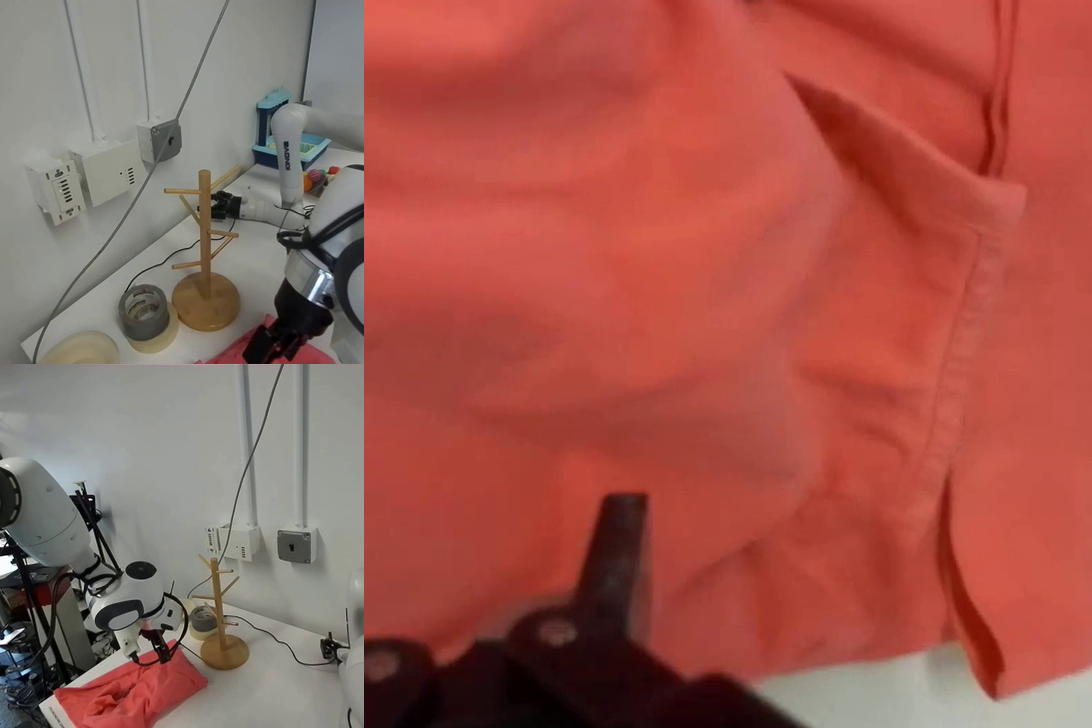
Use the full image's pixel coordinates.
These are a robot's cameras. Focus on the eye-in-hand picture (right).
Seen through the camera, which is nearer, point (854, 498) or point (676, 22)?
point (676, 22)

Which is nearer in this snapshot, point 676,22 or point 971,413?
point 676,22

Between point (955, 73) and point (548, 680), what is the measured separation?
0.179 m

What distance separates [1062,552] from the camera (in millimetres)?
281

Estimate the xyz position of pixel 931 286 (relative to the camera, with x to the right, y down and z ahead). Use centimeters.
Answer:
(4.8, -1.8, 24.2)

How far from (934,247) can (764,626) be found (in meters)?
0.103

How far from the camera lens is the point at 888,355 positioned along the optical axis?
0.245 meters

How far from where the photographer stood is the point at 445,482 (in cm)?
18.4

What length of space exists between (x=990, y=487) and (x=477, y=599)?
0.140 m

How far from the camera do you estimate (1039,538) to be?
27.8 cm

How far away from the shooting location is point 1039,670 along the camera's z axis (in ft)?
0.935

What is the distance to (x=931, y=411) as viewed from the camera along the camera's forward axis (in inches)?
9.95

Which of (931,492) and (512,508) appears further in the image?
(931,492)

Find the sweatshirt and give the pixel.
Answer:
(456, 283)

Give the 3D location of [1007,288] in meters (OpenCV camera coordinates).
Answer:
(0.069, -0.019, 0.254)

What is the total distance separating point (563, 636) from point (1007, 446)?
0.587 ft

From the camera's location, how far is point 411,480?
0.593ft

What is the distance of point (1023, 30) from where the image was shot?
0.235m
